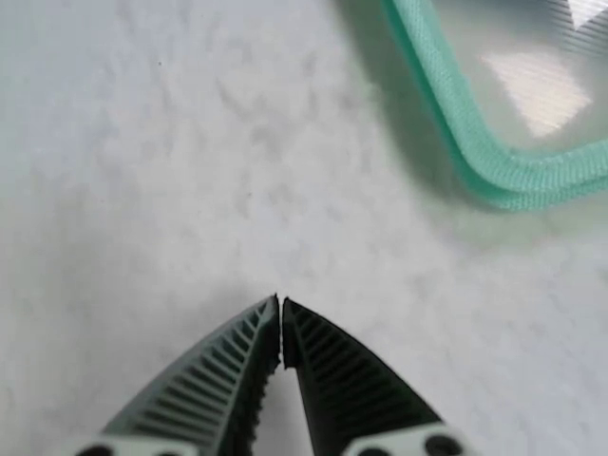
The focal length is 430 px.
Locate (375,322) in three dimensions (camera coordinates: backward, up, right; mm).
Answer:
(-162, -34, 27)

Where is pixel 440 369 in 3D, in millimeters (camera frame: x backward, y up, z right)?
(-156, -49, 49)

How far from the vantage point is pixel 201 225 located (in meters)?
0.17

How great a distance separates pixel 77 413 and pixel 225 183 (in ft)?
0.35

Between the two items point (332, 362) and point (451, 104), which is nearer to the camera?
point (332, 362)

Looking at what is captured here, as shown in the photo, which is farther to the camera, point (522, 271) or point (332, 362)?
point (522, 271)

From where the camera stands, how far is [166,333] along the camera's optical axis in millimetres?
165

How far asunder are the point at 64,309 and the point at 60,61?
0.11 meters

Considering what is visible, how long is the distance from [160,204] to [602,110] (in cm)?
18.2

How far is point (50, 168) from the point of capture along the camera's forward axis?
184 millimetres

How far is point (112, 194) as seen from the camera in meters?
0.18

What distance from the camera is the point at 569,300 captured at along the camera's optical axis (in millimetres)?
156

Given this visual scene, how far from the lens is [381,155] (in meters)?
0.17

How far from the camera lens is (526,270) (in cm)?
15.9

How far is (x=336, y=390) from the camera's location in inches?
3.68

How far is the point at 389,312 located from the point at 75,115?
0.16m

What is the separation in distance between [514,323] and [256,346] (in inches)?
3.94

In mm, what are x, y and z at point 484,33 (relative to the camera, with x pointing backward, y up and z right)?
(-181, 84, 76)

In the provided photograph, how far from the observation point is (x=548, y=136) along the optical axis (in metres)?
0.17

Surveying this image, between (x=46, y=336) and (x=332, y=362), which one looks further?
(x=46, y=336)

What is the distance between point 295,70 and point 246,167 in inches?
1.83
